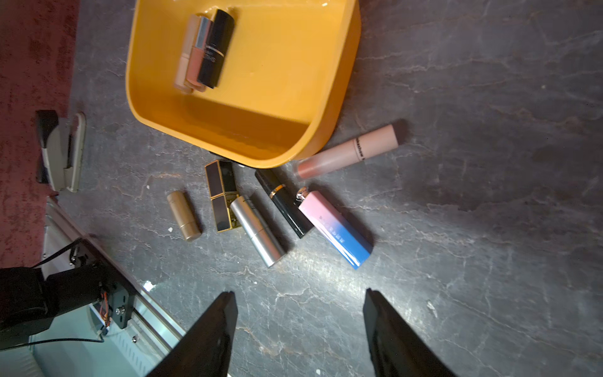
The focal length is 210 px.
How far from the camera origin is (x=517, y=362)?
144 mm

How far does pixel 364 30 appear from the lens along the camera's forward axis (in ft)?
0.612

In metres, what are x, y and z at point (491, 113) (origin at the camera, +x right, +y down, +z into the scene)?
(0.138, -0.046, 0.149)

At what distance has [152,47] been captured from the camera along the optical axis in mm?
247

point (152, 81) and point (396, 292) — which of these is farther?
point (152, 81)

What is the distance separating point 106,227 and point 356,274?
0.457 metres

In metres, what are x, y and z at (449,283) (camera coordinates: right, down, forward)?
(0.116, 0.070, 0.161)

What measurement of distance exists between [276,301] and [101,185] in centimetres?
40.7

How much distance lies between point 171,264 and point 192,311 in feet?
0.228

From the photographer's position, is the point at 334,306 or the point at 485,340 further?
the point at 334,306

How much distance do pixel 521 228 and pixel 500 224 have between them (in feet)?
0.036

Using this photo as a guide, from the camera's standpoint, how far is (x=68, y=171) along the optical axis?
0.432 meters

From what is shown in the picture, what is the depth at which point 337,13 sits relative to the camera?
0.626 ft

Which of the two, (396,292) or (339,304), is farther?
(339,304)

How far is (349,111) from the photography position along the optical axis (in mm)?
194

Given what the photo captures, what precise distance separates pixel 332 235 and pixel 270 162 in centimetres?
7.9

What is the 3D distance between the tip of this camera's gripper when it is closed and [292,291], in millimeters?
137

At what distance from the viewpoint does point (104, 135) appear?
0.398m

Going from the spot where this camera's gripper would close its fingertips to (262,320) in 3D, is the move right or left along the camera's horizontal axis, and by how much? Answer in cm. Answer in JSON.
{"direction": "left", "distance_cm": 4.0}

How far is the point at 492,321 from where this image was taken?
0.150 metres

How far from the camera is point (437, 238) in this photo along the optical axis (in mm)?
165

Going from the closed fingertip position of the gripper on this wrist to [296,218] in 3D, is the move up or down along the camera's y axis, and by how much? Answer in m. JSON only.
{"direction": "up", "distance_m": 0.021}

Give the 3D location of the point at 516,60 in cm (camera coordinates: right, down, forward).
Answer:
(14.9, -7.8, 14.3)

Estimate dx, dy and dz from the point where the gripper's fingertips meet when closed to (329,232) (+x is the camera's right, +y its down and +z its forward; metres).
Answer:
(0.027, -0.012, 0.087)

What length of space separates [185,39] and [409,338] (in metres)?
0.335
